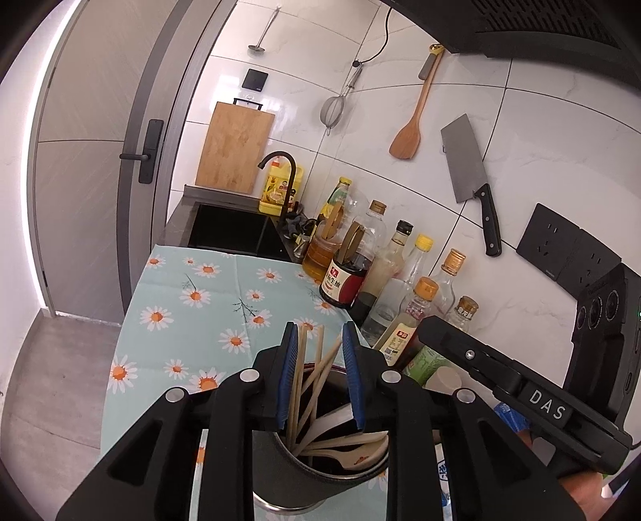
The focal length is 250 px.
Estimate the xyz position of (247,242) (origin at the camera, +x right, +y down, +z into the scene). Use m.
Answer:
(-0.320, -0.112, 1.032)

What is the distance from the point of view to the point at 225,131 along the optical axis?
819 millimetres

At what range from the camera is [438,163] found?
452mm

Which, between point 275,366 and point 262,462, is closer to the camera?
point 275,366

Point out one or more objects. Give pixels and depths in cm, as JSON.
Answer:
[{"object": "dark cylindrical utensil pot", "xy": [321, 481], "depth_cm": 10.7}]

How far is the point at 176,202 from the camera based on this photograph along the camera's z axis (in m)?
0.913

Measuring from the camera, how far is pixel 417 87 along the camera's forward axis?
0.500m

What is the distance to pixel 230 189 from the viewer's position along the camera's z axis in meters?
0.956

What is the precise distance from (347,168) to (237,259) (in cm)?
46.7

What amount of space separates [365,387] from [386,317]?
1.350ft

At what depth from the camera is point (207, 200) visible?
91.2 centimetres

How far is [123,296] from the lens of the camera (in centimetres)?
103.1

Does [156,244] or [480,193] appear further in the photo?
[156,244]

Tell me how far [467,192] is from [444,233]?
0.304 ft

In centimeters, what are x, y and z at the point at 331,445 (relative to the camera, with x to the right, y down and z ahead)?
(0.8, 15.2, 17.4)

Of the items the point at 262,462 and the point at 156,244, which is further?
the point at 156,244

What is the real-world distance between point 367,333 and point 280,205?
705 mm

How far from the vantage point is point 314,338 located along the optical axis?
45.8 cm
